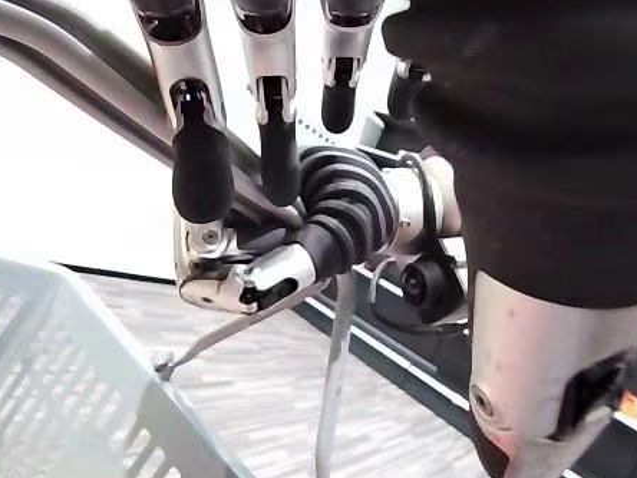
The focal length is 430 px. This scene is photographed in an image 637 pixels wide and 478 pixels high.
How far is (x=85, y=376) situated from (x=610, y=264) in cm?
28.9

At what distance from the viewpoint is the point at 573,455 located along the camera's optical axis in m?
0.084

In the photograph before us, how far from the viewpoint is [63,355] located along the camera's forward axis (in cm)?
27.4

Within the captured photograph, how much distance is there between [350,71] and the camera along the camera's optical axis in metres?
0.139

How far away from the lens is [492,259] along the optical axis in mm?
71

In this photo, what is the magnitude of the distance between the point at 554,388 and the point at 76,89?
117 mm

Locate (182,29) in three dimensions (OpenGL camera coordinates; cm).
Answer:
(-2.8, 4.3, -8.8)

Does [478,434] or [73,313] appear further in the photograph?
[73,313]

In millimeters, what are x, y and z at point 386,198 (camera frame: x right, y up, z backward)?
(29, 17, -186)

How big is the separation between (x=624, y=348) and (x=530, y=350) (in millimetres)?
14

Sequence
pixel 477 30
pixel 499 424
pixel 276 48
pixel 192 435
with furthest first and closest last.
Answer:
1. pixel 192 435
2. pixel 276 48
3. pixel 499 424
4. pixel 477 30

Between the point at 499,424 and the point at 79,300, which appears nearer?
the point at 499,424

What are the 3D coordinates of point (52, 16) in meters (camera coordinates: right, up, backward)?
(-0.055, 0.046, -0.090)

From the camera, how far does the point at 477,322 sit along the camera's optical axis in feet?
0.267

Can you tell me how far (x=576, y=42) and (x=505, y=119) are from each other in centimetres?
1.2

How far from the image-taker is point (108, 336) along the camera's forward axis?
268 mm

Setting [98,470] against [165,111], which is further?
[98,470]

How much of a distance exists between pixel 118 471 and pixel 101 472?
0.011m

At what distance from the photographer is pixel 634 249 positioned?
60 millimetres

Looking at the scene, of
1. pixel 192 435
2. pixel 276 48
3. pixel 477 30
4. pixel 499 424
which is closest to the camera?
pixel 477 30

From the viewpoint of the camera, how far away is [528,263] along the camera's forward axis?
66mm

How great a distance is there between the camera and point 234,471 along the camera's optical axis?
22.7cm

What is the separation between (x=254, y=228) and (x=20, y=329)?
21.1 centimetres
